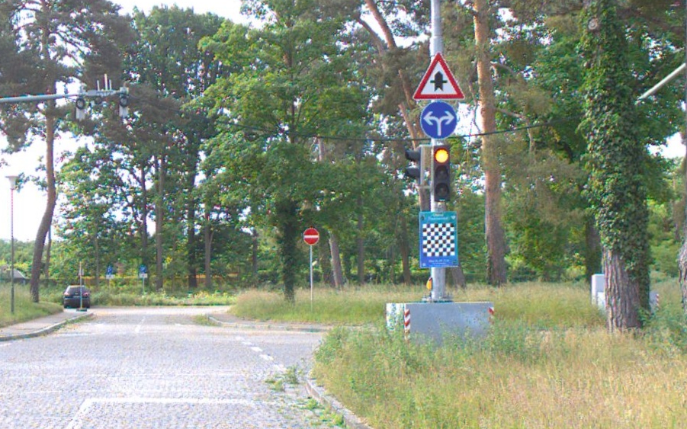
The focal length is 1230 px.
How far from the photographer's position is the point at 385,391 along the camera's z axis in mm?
14694

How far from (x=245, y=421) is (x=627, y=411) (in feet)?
20.6

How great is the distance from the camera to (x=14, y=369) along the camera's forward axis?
841 inches

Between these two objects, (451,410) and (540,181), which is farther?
(540,181)

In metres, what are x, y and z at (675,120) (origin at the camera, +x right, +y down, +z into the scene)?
(13.13, -3.51, 51.07)

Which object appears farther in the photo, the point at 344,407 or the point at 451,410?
the point at 344,407

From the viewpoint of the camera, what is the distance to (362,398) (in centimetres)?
1439

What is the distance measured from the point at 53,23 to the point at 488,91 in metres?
24.5

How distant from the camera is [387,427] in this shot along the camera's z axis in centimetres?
1260

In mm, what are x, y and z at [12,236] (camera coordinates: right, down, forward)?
(-13029, 796, 47628)

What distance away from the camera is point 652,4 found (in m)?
24.5

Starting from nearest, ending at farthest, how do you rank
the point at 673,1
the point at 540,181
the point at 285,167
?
1. the point at 673,1
2. the point at 540,181
3. the point at 285,167

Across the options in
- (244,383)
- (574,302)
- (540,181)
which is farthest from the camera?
(540,181)

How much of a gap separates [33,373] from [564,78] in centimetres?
3108

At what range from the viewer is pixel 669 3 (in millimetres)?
24454

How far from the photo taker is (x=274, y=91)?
4717 centimetres

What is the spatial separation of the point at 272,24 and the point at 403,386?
1509 inches

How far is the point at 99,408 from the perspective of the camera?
1470 centimetres

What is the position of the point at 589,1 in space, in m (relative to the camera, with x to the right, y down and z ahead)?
(4.10, -3.41, 21.45)

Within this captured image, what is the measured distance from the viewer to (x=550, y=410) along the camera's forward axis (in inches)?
357

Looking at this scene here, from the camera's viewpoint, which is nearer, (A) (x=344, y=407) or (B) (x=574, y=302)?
(A) (x=344, y=407)

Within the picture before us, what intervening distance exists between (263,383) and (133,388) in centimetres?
228

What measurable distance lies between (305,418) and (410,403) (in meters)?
1.59
